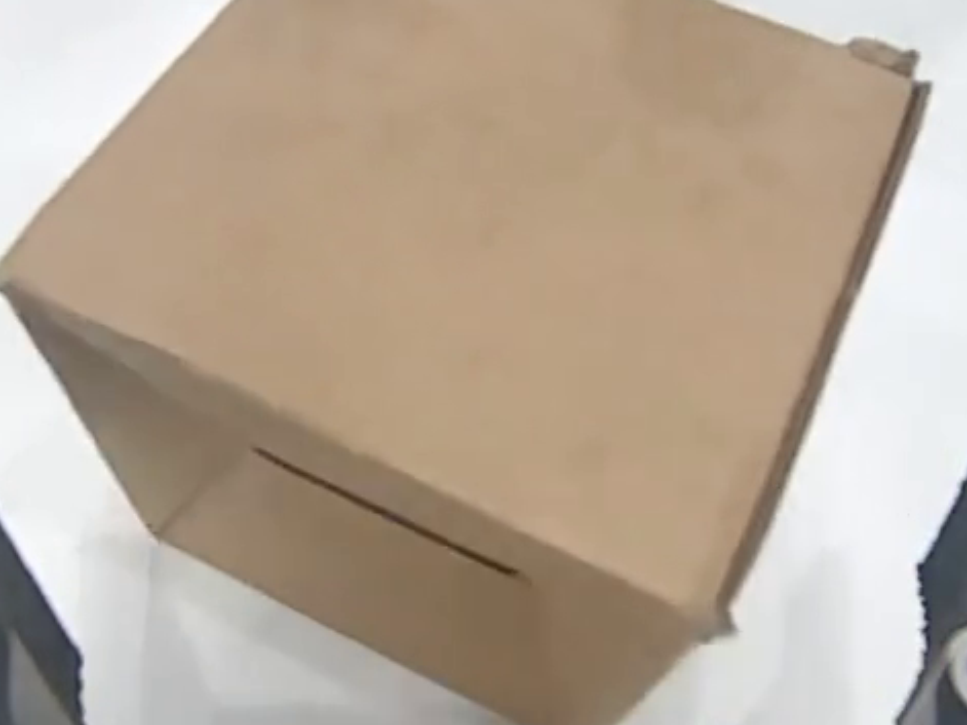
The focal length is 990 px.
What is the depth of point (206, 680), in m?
0.154
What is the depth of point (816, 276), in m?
0.101
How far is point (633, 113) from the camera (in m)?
0.110
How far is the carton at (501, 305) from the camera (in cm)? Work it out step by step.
Actual size ≈ 7.9 cm
Opposite edges: (105, 138), (805, 433)
Apparent size = √((805 − 105)² + (433 − 138)²) = 760 px
Distance = focal length × actual size / apparent size = 990 × 7.9 / 760 = 10.3 cm
